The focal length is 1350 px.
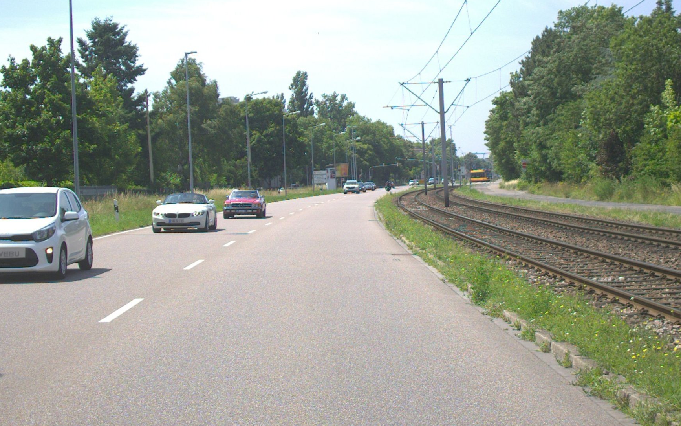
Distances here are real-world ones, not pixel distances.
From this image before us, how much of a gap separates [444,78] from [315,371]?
224ft

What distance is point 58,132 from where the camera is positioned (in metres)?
73.0

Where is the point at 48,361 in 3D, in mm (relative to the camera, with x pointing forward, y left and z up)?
(11187, 2423, -1225)

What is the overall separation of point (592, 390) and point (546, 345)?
9.16 ft

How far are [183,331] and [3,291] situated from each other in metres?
5.78

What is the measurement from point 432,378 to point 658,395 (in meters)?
2.11

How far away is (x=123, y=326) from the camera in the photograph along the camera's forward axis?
546 inches

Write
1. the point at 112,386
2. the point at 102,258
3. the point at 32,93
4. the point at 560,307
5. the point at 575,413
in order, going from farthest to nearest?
the point at 32,93 > the point at 102,258 > the point at 560,307 > the point at 112,386 > the point at 575,413

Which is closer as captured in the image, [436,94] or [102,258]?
[102,258]

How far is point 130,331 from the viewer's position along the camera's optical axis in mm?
13381

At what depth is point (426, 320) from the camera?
14364 mm

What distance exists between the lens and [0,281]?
2043 cm

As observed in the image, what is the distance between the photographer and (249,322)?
46.4 feet

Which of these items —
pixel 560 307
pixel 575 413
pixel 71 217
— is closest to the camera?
pixel 575 413

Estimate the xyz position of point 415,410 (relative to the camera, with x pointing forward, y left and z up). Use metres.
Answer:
(8.86, -0.49, -1.29)

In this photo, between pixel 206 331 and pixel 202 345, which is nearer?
pixel 202 345

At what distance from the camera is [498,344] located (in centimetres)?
1231

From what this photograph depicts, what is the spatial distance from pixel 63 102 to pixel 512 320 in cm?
6285

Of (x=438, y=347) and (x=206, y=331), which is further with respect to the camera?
(x=206, y=331)

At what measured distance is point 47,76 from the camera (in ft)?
252

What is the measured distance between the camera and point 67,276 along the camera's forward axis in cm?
2117

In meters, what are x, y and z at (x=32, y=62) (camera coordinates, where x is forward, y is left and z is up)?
(74.96, 17.21, 8.33)

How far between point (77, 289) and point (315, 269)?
16.5 feet
